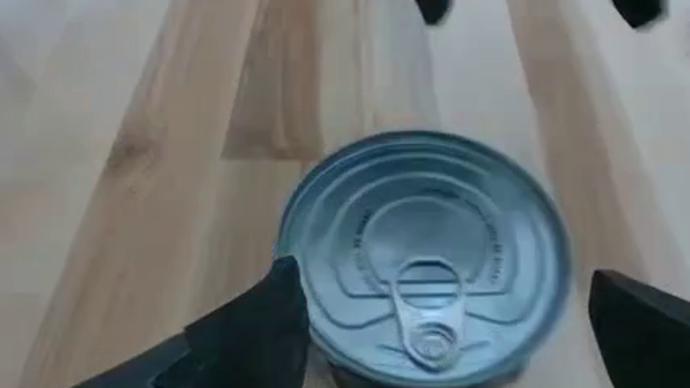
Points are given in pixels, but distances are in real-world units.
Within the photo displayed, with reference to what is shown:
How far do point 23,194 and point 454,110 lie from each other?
171 millimetres

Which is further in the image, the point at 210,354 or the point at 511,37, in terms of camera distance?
the point at 511,37

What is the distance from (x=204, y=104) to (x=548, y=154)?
0.485 feet

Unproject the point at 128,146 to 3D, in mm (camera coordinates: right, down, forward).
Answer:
(-85, -19, 220)

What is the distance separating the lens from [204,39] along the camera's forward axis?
262 millimetres

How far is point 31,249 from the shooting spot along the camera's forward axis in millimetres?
192

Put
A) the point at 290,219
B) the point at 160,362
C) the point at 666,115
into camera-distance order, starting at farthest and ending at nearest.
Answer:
the point at 666,115
the point at 290,219
the point at 160,362

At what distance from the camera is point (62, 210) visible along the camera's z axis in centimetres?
20.2

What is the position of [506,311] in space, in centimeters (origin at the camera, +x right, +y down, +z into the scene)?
(4.3, 3.1, 13.6)

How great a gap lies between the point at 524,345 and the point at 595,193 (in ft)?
0.313

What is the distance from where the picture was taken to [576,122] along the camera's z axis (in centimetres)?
22.3

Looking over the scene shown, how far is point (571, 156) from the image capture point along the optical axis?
0.211 meters

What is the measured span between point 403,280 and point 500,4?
19.7 centimetres

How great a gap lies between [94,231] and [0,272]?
3.0cm

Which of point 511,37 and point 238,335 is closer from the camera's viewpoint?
point 238,335

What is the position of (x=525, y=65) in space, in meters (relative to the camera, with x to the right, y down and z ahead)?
(0.088, -0.062, 0.247)

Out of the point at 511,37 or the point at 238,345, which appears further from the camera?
the point at 511,37

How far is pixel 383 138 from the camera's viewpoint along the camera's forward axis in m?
0.174

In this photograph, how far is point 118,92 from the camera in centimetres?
23.9

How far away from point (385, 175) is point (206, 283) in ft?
0.231

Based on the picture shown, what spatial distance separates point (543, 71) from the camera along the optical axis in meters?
0.244

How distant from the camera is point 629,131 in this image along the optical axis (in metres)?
0.219

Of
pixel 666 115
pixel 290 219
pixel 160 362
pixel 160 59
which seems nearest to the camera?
pixel 160 362
